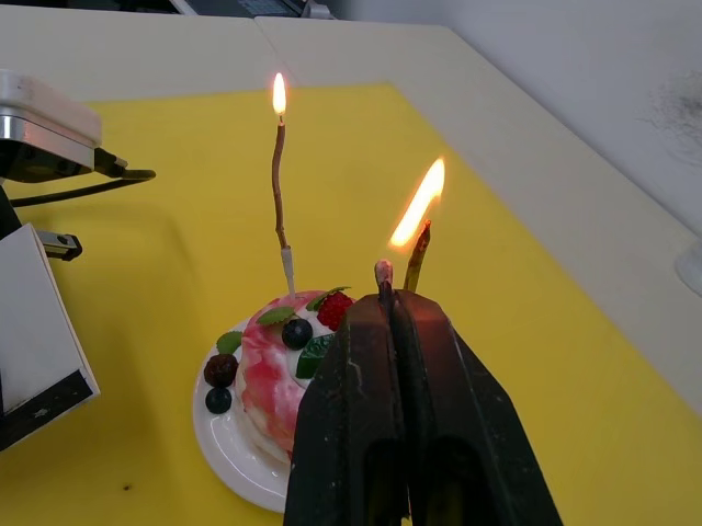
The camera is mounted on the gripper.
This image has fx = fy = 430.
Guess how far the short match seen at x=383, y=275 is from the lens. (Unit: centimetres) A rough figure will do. 11 centimetres
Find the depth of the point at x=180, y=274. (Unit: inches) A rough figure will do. 12 inches
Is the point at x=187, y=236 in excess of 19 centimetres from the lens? yes
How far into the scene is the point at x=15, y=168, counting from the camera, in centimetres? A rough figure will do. 19 centimetres
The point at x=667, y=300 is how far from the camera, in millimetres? 423 millimetres
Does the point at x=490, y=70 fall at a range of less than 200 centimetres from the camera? yes
